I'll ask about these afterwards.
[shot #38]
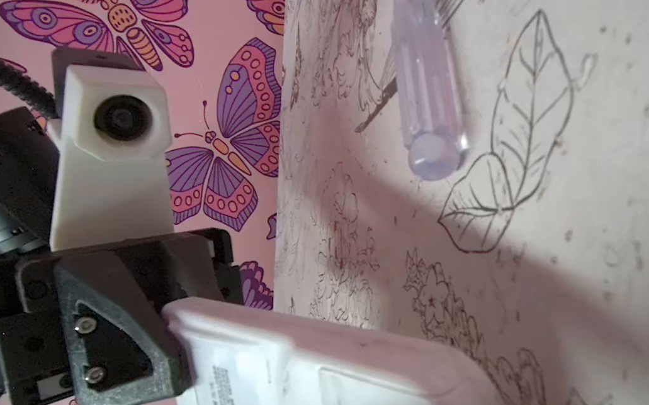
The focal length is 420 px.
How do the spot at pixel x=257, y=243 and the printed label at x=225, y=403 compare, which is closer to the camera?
the printed label at x=225, y=403
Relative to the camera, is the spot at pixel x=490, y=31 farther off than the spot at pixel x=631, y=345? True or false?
true
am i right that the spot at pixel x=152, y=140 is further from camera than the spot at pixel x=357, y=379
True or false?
true
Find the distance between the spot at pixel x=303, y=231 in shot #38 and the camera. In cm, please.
40.4 cm
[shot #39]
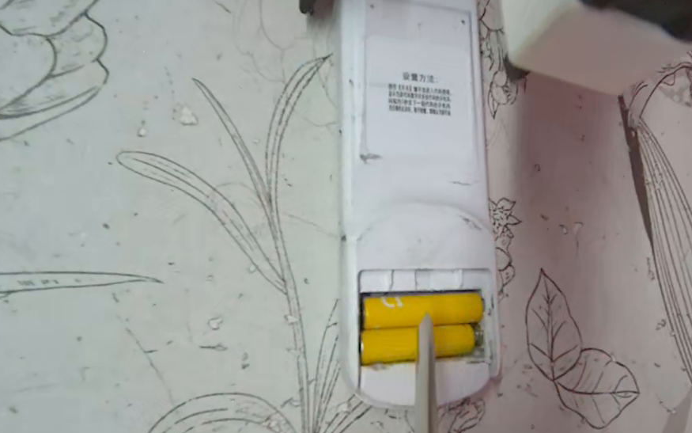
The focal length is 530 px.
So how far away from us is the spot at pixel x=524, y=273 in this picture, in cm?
20.9 cm
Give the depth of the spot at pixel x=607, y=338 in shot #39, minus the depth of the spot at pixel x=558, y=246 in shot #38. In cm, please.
13.2 cm
